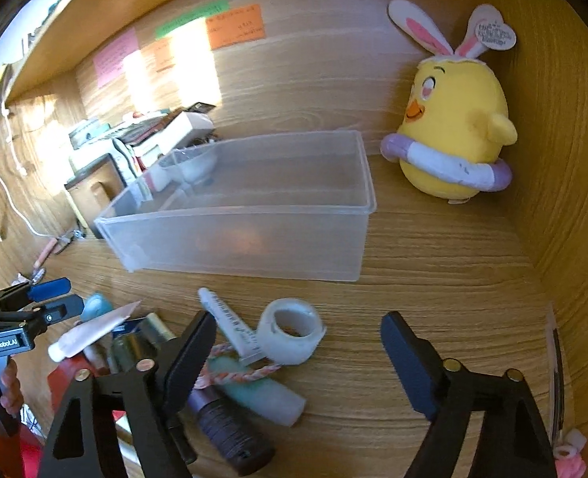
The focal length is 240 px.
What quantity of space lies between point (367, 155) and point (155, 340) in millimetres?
373

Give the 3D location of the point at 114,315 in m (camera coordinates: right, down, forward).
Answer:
(-0.154, 0.063, 0.160)

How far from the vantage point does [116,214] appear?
0.213 metres

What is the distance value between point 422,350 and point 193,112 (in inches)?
16.19

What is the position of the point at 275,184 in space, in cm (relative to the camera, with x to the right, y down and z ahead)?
(-2.4, -7.1, 31.3)

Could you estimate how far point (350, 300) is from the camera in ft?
0.584

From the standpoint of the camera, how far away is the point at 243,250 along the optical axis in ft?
0.614

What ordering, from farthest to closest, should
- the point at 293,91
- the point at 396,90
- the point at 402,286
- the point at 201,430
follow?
the point at 293,91, the point at 396,90, the point at 402,286, the point at 201,430

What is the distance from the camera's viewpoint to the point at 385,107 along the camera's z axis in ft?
1.015

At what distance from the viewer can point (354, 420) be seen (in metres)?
0.111

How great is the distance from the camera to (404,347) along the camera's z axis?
0.079m

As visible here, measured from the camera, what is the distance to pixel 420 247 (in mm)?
207

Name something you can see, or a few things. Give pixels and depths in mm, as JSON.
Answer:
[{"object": "yellow plush", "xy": [452, 119], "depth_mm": 174}]

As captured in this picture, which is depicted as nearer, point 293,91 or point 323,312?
point 323,312

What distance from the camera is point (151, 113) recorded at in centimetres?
33.1

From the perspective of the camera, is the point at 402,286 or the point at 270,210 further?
the point at 402,286

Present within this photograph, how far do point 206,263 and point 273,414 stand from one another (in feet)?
0.459

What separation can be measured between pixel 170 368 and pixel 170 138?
36.2 cm
